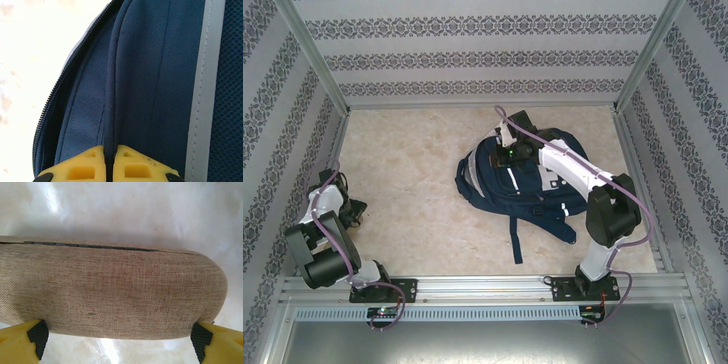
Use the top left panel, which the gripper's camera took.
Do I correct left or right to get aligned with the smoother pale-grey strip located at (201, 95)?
right
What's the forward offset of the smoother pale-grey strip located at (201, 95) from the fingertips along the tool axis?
0.016 m
